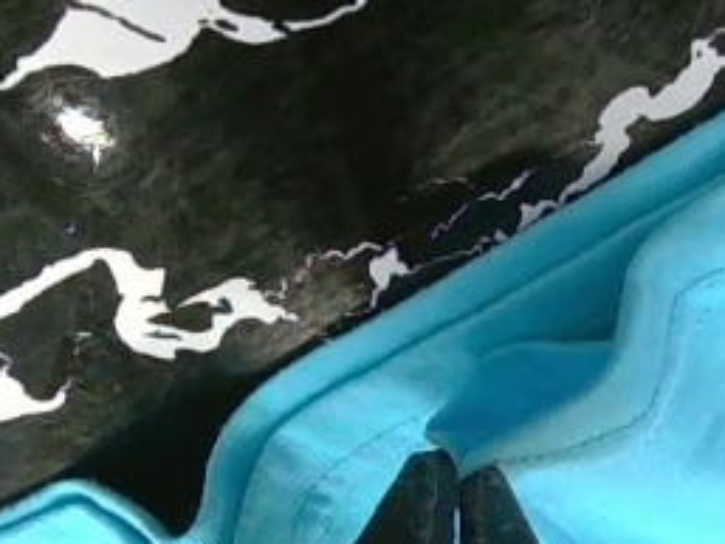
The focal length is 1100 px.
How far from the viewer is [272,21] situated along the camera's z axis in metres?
0.127

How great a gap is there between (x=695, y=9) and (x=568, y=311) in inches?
1.63

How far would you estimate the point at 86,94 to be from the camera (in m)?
0.131

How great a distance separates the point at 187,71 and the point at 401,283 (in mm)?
40

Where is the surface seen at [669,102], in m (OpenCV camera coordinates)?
(0.038, -0.021, 0.135)

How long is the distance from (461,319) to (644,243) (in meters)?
0.026

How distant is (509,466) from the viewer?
0.150m

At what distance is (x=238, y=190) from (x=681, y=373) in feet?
0.208

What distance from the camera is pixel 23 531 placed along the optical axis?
0.556ft

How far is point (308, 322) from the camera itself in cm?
15.3

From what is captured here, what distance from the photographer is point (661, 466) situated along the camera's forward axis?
0.156 metres

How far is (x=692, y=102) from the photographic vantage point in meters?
0.135

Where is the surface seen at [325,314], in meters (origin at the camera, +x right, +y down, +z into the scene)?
(-0.005, 0.006, 0.152)

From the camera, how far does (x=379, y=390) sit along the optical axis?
5.96 inches

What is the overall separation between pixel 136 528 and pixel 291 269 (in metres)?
0.049

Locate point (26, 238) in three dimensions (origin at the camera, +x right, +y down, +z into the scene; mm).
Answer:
(-41, -4, 143)

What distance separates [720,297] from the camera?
0.463ft
